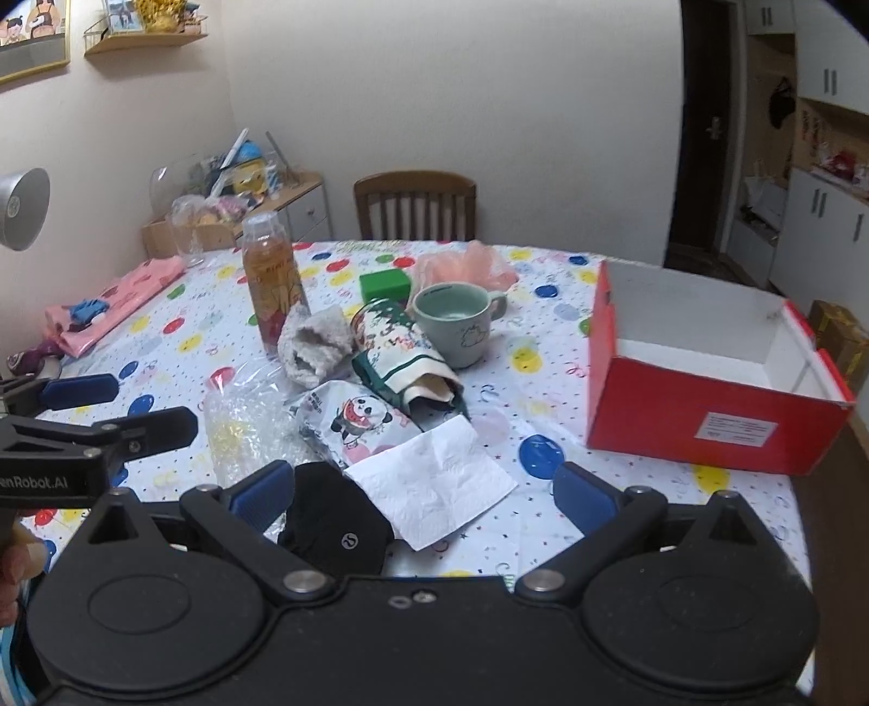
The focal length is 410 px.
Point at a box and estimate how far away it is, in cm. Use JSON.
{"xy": [683, 341], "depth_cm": 45.8}
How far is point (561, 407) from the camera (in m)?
0.406
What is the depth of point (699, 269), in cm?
232.0
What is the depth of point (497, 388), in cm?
43.6
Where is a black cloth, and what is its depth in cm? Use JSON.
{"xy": [336, 528], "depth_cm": 29.1}
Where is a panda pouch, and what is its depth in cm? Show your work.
Pixel: (342, 420)
Edge pixels: (323, 456), (378, 397)
Apparent size = sqrt((378 - 323)^2 + (456 - 397)^2) = 81 px
Real size: about 7.4 cm
Depth = focal length * real size / apparent size = 410 * 7.4 / 81 = 37.5 cm
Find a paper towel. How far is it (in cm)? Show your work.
Pixel: (435, 481)
Edge pixels: (406, 441), (463, 525)
Apparent size = sqrt((463 - 406)^2 + (525 - 441)^2) = 102 px
Real size: about 8.4 cm
Depth = focal length * real size / apparent size = 410 * 8.4 / 102 = 33.8 cm
